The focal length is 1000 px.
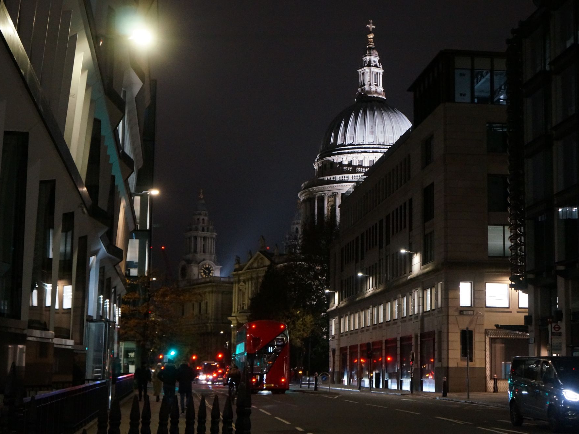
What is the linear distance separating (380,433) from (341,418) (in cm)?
679

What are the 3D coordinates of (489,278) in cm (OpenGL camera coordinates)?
(1210, -371, -6032)

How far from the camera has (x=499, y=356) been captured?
59.6 metres

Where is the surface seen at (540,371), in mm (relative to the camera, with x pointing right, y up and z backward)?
(6424, -3954, -25543)

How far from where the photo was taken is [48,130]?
20.7 metres

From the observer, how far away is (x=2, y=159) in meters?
18.9

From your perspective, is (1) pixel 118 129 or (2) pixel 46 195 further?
(1) pixel 118 129

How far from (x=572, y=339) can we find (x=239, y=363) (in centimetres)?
2281

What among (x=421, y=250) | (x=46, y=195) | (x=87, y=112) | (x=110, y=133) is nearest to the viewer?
(x=46, y=195)

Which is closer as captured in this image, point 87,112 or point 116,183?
point 87,112

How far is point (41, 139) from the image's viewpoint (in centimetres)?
2102

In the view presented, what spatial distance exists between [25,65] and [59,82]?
641 centimetres

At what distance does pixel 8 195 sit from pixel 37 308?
490cm

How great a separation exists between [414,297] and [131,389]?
872 inches

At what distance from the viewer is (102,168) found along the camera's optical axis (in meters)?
36.4

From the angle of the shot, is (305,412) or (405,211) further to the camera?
(405,211)

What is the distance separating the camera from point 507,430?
934 inches

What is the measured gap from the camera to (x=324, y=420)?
2802 cm

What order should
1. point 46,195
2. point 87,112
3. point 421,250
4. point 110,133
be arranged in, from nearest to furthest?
point 46,195
point 87,112
point 110,133
point 421,250

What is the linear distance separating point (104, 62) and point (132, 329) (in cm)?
3890

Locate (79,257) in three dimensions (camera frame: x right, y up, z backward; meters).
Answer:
(-6.97, -1.36, -33.34)

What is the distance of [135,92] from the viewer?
147 feet

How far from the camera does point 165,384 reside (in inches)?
1246
